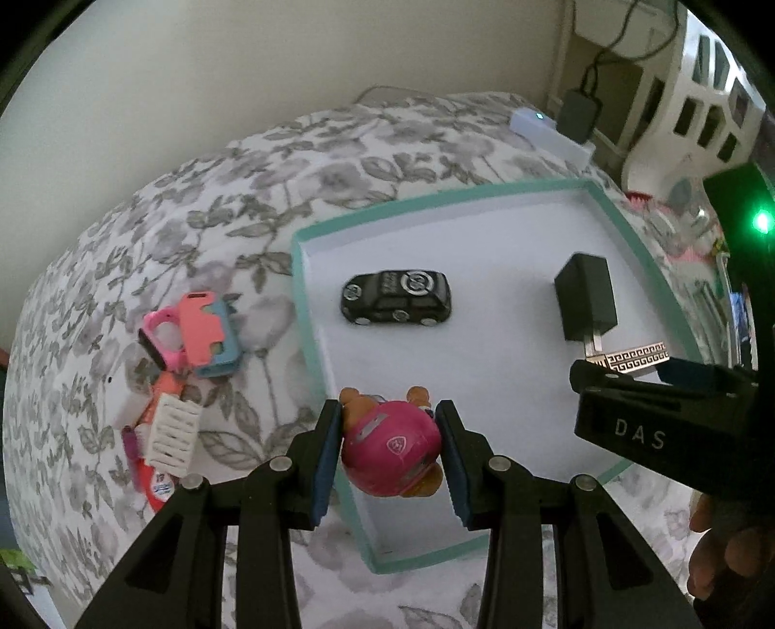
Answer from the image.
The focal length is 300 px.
**Question:** quick one: does the black toy car move right or left to get to the floral cloth at pixel (216,223)?
**Answer:** left

**Question:** Robot gripper fingers open to 8 centimeters: is the black toy car too wide to fit between them?
**Answer:** no

**Question:** To end up at the floral cloth at pixel (216,223), does the black toy car have to move farther from the camera or closer to it?
**Answer:** farther

